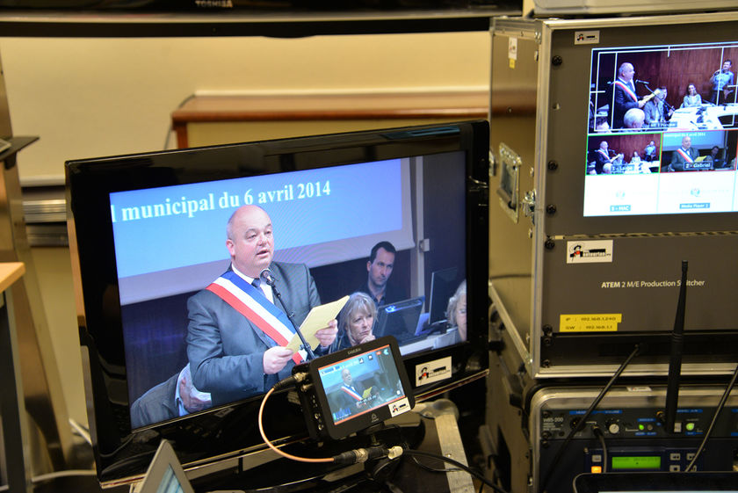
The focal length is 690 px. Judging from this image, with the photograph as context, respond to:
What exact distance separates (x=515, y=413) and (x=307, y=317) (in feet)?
1.50

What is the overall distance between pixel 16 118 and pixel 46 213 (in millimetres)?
320

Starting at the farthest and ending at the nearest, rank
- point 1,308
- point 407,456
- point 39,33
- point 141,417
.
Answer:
point 39,33 → point 1,308 → point 407,456 → point 141,417

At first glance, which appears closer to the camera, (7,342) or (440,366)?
(440,366)

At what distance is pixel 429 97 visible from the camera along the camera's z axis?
2002mm

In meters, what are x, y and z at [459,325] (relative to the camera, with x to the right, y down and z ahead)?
(0.14, 0.12, 1.08)

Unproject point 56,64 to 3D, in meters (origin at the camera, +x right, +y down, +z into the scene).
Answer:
(-0.89, -0.52, 1.97)

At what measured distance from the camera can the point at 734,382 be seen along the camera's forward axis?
3.47 ft

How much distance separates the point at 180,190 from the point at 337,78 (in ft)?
4.07

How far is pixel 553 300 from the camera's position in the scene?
1.06 m

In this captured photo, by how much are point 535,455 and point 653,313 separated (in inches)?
11.3

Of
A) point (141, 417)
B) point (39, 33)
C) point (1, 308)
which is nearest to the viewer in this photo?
point (141, 417)

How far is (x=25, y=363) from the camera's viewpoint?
1.80 metres

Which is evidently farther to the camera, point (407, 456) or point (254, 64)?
point (254, 64)

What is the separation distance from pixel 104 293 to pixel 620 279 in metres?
0.73

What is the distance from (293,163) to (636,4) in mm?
525

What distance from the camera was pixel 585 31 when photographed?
95 cm

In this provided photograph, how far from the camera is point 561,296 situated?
1058 millimetres

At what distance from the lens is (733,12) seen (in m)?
0.94

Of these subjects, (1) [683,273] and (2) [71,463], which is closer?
(1) [683,273]

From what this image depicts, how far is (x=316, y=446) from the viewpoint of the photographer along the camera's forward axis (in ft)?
3.32

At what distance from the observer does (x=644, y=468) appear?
107 centimetres

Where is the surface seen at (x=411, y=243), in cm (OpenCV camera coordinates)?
(6, 0, 100)
